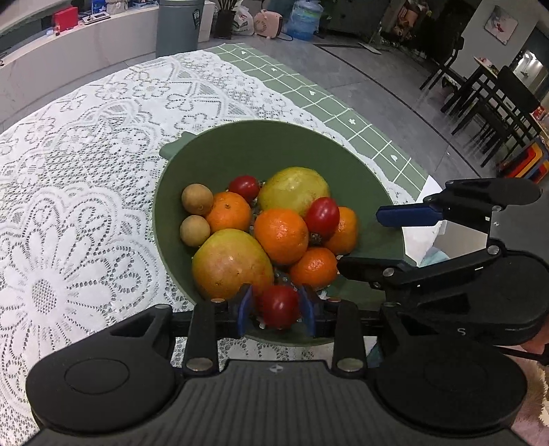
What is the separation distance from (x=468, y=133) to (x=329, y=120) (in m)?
2.717

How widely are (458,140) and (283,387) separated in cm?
248.5

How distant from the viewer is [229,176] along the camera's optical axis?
0.791 feet

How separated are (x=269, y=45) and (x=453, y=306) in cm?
202.3

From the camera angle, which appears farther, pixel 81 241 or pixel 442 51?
pixel 442 51

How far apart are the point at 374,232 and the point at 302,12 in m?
2.300

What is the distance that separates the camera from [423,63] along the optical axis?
10.810 feet

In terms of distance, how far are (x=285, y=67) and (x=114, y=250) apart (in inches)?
19.70

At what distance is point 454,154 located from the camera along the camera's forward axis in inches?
60.35

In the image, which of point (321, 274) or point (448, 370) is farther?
point (321, 274)

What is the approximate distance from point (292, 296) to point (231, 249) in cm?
5.5

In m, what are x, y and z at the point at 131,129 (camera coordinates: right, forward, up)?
(-0.193, 0.285, 0.134)

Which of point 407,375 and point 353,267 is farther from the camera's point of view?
point 353,267

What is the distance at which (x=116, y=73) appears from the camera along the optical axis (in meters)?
0.344

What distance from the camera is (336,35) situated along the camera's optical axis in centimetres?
227.5

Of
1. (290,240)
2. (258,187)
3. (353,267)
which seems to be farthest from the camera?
(258,187)

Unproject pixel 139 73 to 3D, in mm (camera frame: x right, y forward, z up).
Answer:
(-249, 356, 285)

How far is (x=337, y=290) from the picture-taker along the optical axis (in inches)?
9.36

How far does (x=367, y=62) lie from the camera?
6.578 ft

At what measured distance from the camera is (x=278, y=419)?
0.140ft

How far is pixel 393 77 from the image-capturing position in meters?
2.009

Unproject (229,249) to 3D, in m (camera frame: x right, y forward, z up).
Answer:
(-0.033, 0.177, -0.014)

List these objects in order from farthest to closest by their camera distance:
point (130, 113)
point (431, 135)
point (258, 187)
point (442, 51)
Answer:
point (442, 51), point (431, 135), point (130, 113), point (258, 187)
